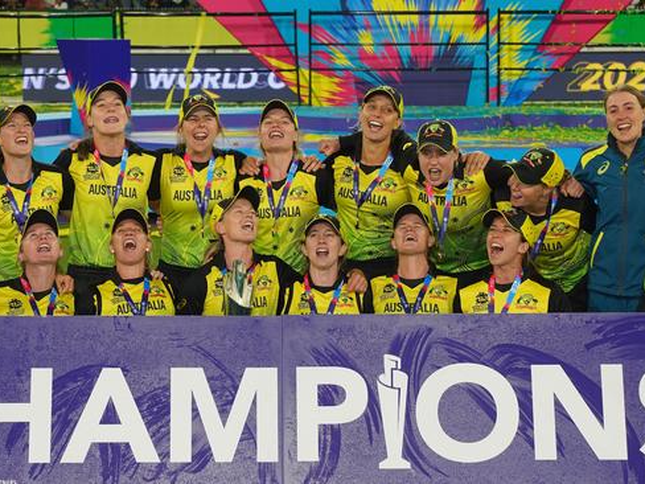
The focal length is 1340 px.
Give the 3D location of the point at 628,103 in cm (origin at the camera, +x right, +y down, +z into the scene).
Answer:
(172, -78, 758)

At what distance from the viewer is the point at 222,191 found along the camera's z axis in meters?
8.06

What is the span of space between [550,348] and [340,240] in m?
1.55

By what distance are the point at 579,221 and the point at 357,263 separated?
1344mm

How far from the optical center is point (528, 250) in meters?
7.27

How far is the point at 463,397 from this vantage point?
617 centimetres

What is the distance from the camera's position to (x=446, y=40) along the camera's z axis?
784 inches

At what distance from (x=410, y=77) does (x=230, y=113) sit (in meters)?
2.78

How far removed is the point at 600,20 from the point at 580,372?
1507 cm

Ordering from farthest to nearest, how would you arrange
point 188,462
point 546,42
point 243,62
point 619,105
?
point 243,62
point 546,42
point 619,105
point 188,462

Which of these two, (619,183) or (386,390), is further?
(619,183)

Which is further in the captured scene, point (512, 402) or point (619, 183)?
point (619, 183)

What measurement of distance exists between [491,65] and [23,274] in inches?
524

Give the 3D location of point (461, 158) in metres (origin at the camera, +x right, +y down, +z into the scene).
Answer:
(0.82, -0.50, 7.95)

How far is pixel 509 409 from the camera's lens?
615 centimetres

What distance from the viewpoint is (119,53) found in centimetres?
1518

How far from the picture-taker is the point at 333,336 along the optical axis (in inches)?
245

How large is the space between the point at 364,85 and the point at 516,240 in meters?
13.2

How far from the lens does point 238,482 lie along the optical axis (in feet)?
19.9

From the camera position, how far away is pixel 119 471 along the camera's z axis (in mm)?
6061

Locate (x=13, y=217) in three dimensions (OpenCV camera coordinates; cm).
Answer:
(-180, -14, 781)

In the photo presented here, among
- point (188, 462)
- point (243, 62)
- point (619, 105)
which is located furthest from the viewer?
point (243, 62)

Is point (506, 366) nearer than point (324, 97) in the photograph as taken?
Yes
